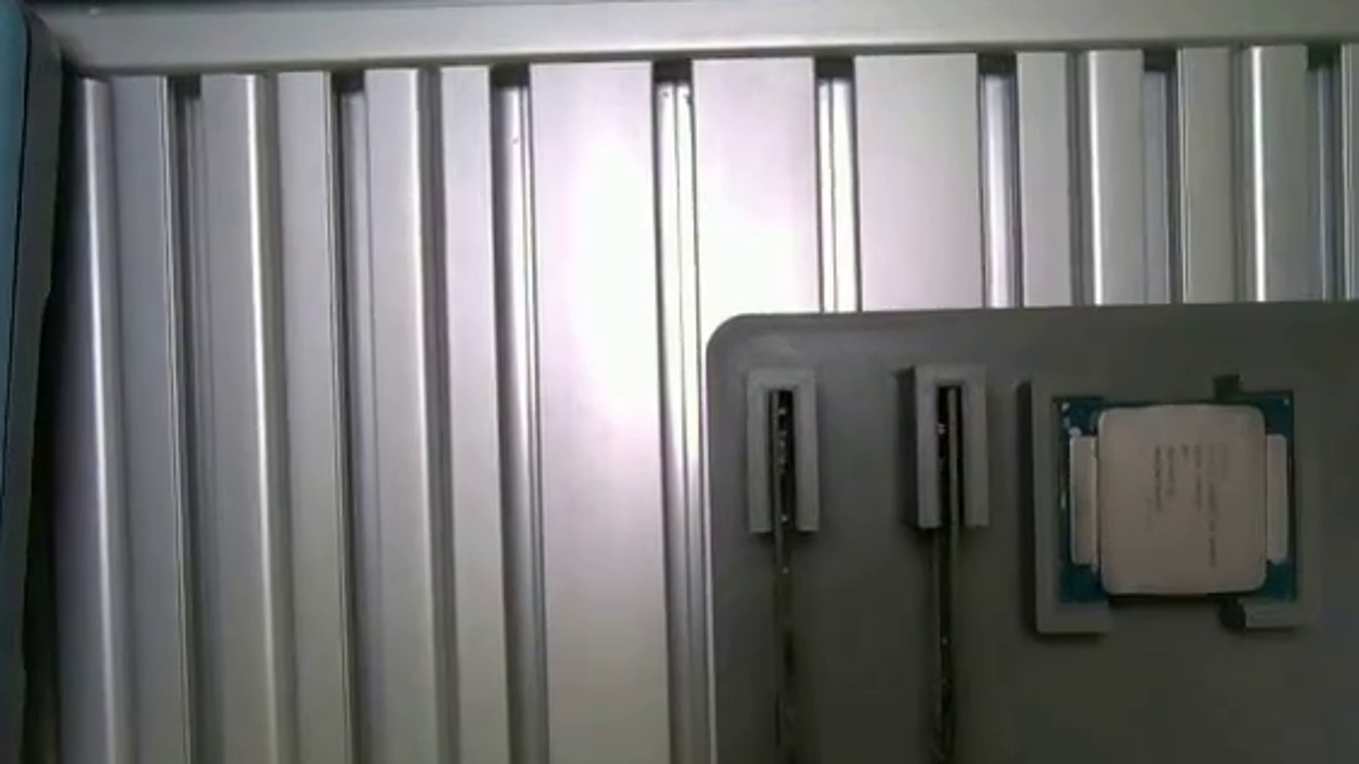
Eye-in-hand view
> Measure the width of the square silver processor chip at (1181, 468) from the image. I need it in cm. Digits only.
3.8
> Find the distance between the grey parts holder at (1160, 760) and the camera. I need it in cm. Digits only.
22.3
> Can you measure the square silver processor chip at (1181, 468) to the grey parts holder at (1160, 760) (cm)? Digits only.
7.1
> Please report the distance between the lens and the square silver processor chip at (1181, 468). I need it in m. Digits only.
0.209
